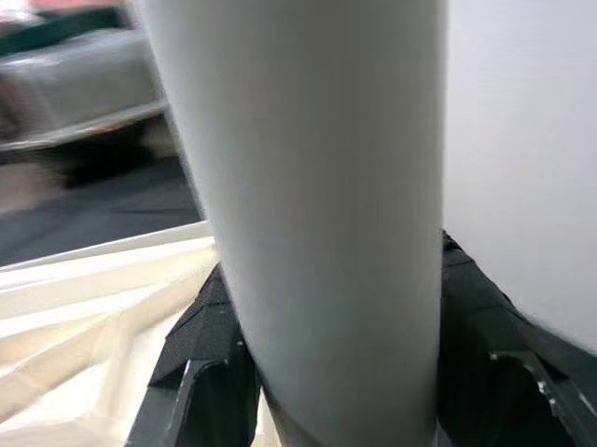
Depth estimate for point column 280, row 127, please.
(a) 0.125m
(b) 0.047m
(c) 0.076m
-> b
Estimate how far point column 453, row 433 lies from point column 381, row 432 in the physical scene. (Unit: m)
-> 0.015m
distance from camera to point column 217, row 237?
(a) 0.029m
(b) 0.058m
-> b
Point column 381, row 432 is how far from the camera?
(a) 0.036m
(b) 0.063m
-> b
How far off is point column 453, row 433 from whoever took this picture?
(a) 0.027m
(b) 0.043m
(c) 0.104m
(d) 0.067m
-> d
In this picture, how far from the camera is point column 433, row 358?
(a) 0.063m
(b) 0.096m
-> a
If I'm looking through this camera, how far away is point column 318, row 168?
(a) 0.072m
(b) 0.049m
(c) 0.156m
(d) 0.106m
-> b
